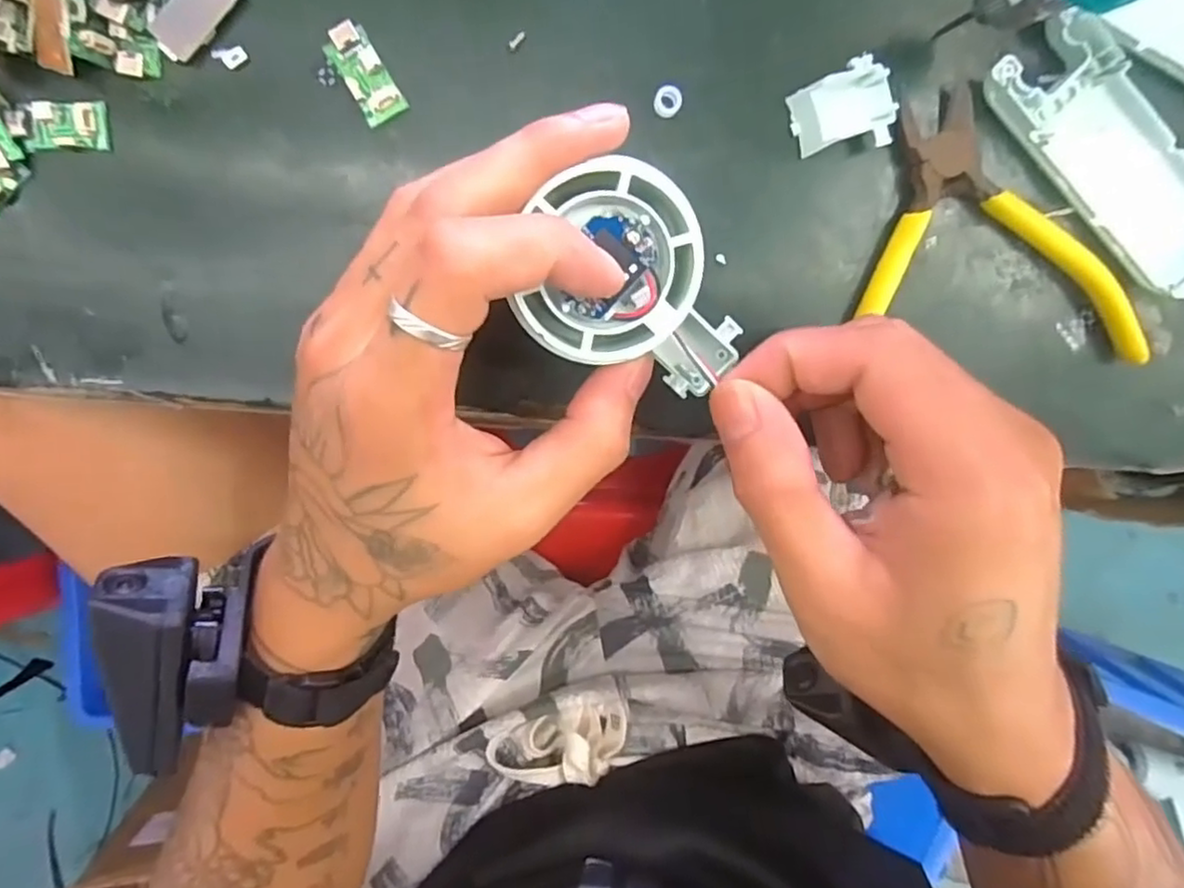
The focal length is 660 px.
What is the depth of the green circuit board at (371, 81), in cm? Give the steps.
Edges: (332, 26), (390, 121)
True size ≈ 3.7 cm
Size in the image = sqrt((390 - 332)^2 + (121 - 26)^2) = 111 px
Distance = focal length * true size / size in the image = 660 * 3.7 / 111 = 22.0 cm
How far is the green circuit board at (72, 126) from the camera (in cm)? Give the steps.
Edges: (24, 126), (109, 126)
True size ≈ 2.8 cm
Size in the image = 109 - 24 = 85 px
Distance = focal length * true size / size in the image = 660 * 2.8 / 85 = 21.7 cm
